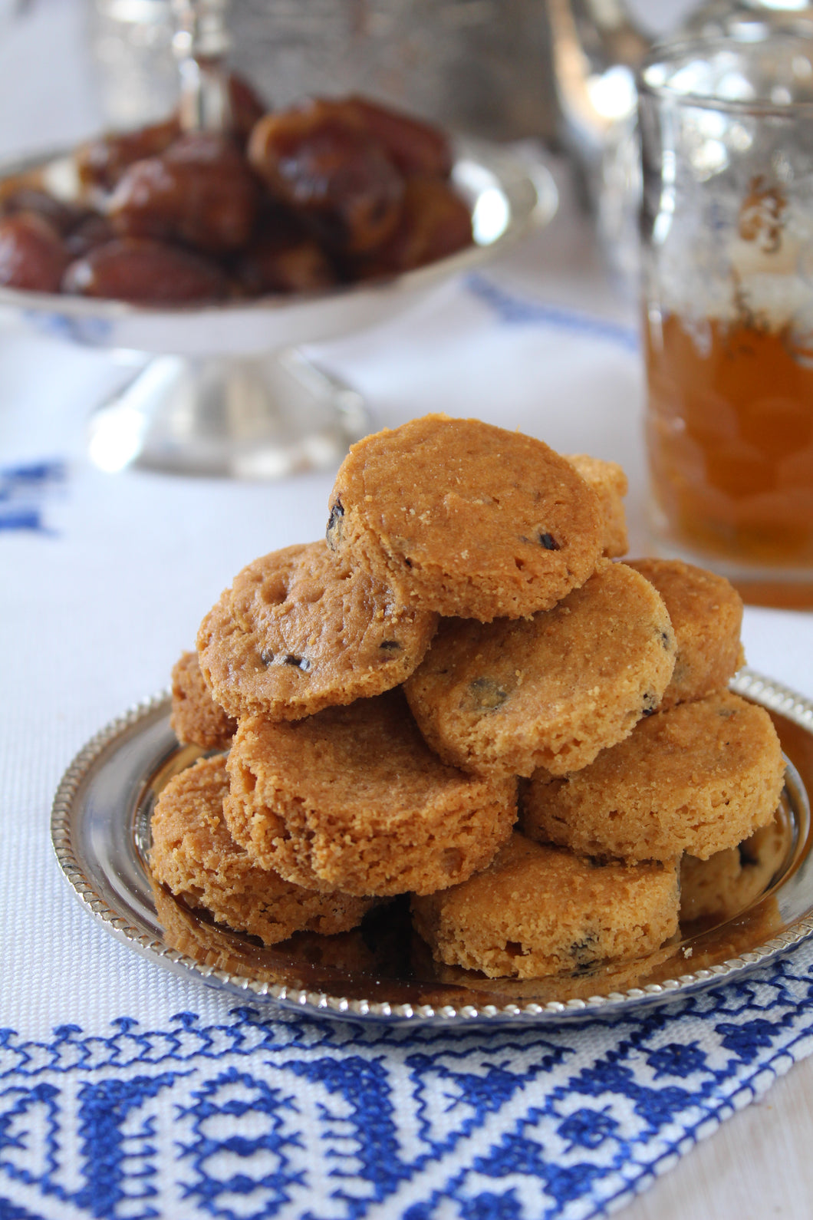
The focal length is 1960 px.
Depth comparison between the stack of cookie @ (463, 717) and the silver pedestal base: which is farther? silver pedestal base
Depth comparison between pixel (681, 273) and pixel (404, 722): which is farther? pixel (681, 273)
need distance the silver pedestal base @ (228, 417) to the cookie @ (361, 803)
(in inches) Leave out the unit. 8.2
How far into the scene is the cookie @ (361, 803), counting from the camera (inches)? Leave out the unit. 13.1
